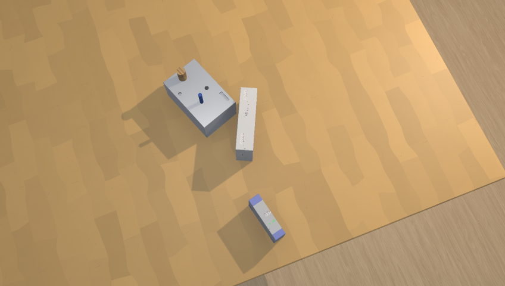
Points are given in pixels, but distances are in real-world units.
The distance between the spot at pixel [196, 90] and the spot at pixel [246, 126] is 132 mm.
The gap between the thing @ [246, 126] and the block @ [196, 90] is 8 mm.
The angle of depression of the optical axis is 72°.
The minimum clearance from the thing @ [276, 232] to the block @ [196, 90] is 168 mm.
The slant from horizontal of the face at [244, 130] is 0°.
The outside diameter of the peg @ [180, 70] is 18 mm.
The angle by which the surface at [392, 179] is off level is 0°.
